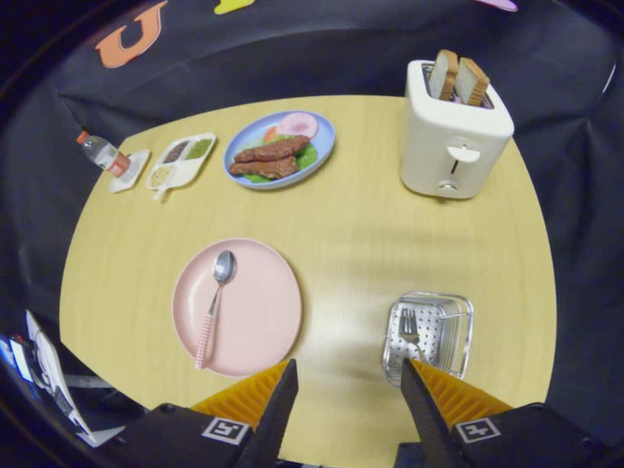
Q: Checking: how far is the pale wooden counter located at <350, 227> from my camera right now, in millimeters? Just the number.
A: 364
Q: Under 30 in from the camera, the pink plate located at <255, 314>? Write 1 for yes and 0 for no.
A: 1
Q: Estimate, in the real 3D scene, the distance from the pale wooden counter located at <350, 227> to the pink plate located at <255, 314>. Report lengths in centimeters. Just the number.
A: 19.4
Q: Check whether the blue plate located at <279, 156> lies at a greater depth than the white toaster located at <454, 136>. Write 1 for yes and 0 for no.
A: 1
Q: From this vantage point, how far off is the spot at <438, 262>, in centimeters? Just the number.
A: 31.3
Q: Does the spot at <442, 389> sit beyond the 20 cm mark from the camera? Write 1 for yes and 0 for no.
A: 0
